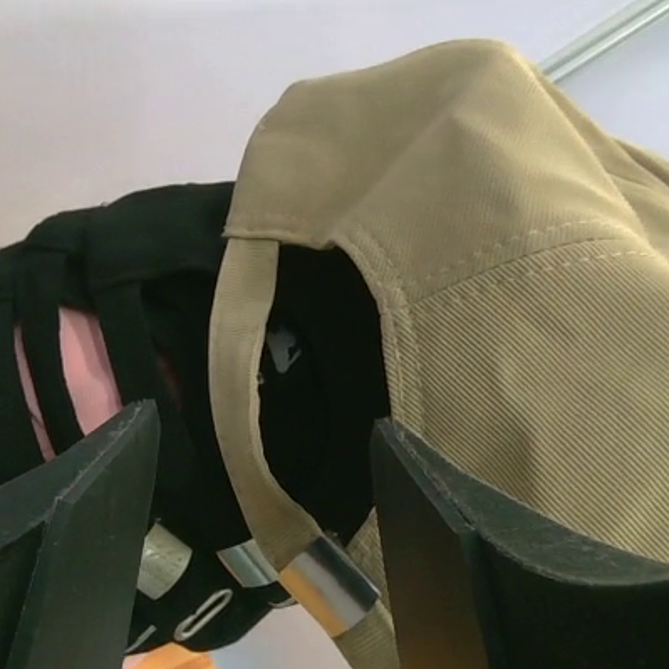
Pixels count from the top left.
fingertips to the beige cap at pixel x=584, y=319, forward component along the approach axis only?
About 2.0 cm along the axis.
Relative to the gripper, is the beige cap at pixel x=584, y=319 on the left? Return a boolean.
false
